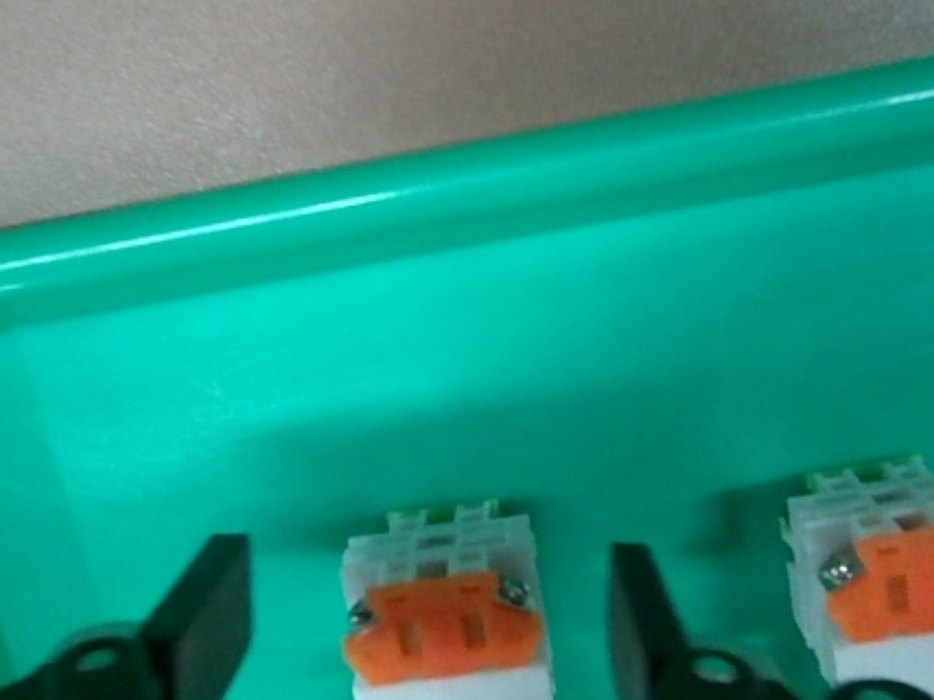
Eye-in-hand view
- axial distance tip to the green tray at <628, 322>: 0.011m.
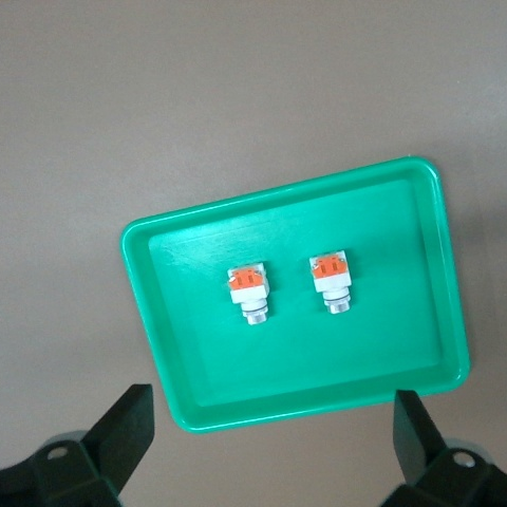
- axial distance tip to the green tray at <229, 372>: 0.306m.
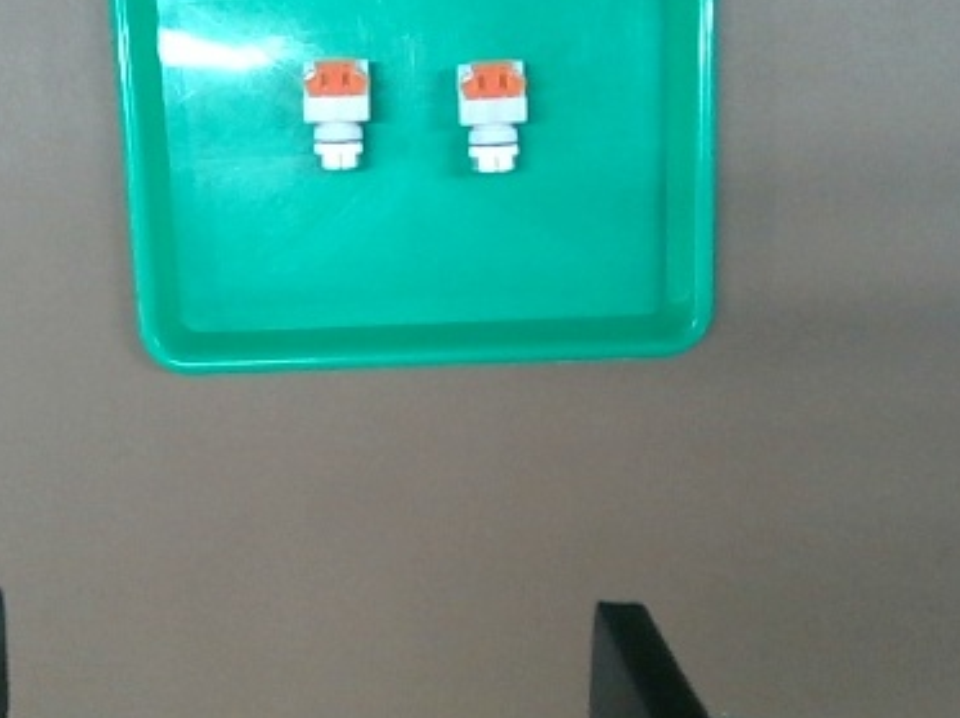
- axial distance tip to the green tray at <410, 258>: 0.445m.
